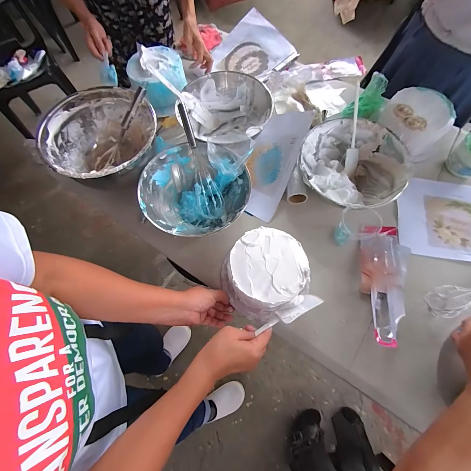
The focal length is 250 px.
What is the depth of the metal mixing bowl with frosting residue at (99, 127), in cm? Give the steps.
Opposite edges: (36, 133), (156, 133)
Real span ≈ 29.5 cm
Span in pixels = 156 − 36 = 120 px
Distance = focal length × real span / span in pixels = 250 × 29.5 / 120 = 61.5 cm
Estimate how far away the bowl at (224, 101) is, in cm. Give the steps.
Opposite edges: (188, 110), (273, 110)
Real span ≈ 23.2 cm
Span in pixels = 273 − 188 = 85 px
Distance = focal length × real span / span in pixels = 250 × 23.2 / 85 = 68.2 cm
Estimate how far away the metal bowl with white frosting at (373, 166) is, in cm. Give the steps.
Opposite edges: (298, 161), (410, 161)
Real span ≈ 27.7 cm
Span in pixels = 410 − 298 = 112 px
Distance = focal length × real span / span in pixels = 250 × 27.7 / 112 = 61.8 cm
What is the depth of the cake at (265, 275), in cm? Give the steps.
Opposite edges: (261, 226), (261, 325)
Real span ≈ 20.7 cm
Span in pixels = 325 − 226 = 99 px
Distance = focal length × real span / span in pixels = 250 × 20.7 / 99 = 52.3 cm
